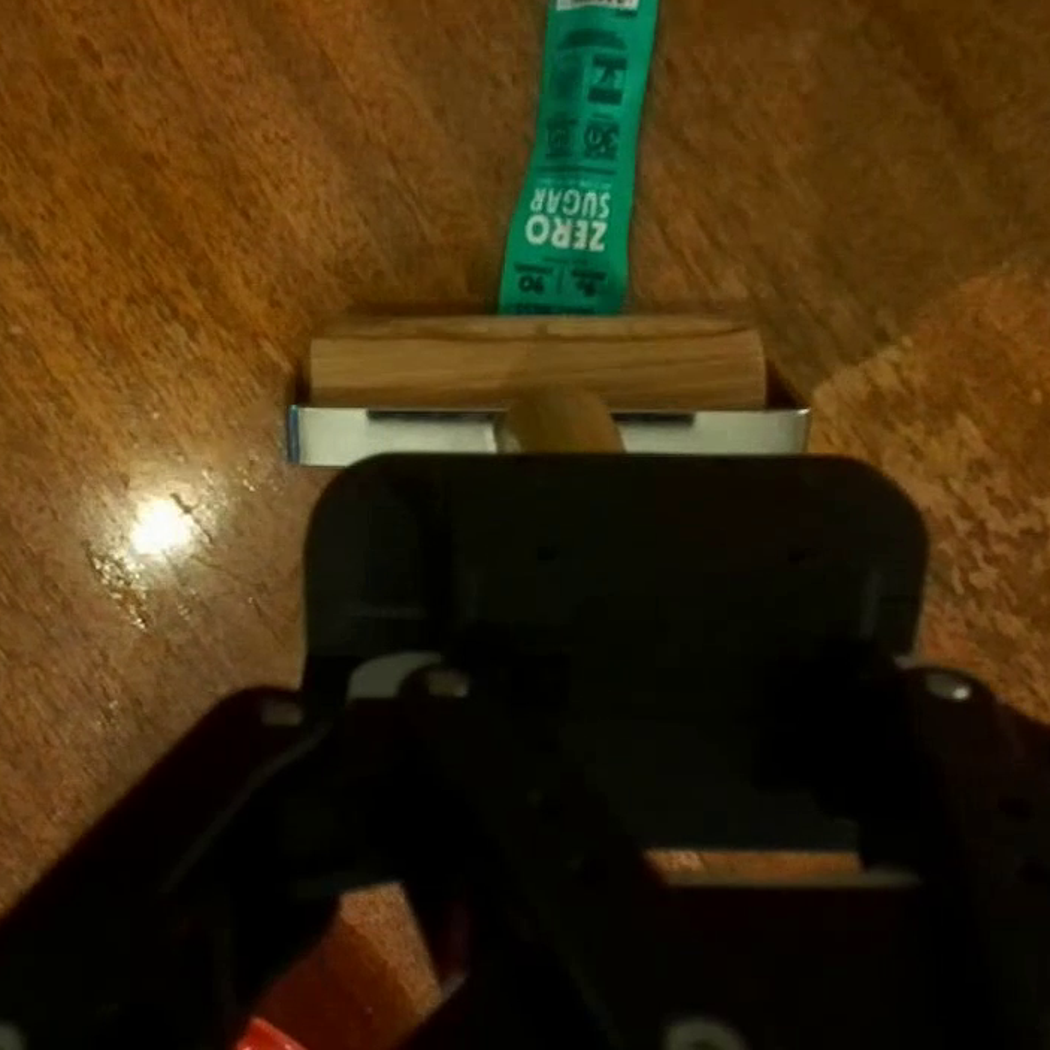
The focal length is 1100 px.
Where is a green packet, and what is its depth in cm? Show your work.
Position in the image: (566, 256)
Edge pixels: (535, 139), (635, 150)
Size in pixels = √((635 - 535)² + (150 - 139)²) = 101 px
Actual size ≈ 2.7 cm
Distance = focal length × actual size / size in pixels = 1100 × 2.7 / 101 = 29.4 cm
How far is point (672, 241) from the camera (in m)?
0.309
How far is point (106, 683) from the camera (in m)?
0.330
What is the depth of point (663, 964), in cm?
7.5
